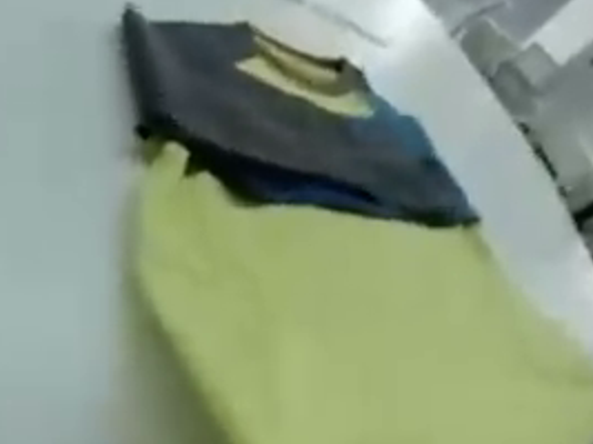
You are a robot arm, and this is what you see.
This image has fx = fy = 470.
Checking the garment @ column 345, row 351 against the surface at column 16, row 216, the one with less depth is the surface at column 16, row 216.
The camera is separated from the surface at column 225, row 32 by 39.3 centimetres.
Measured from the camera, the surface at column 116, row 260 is 21.3 centimetres away.
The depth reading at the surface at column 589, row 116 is 418.0 centimetres.
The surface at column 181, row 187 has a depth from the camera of 25.7 centimetres.
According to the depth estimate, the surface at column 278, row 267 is 26.1 centimetres from the camera.
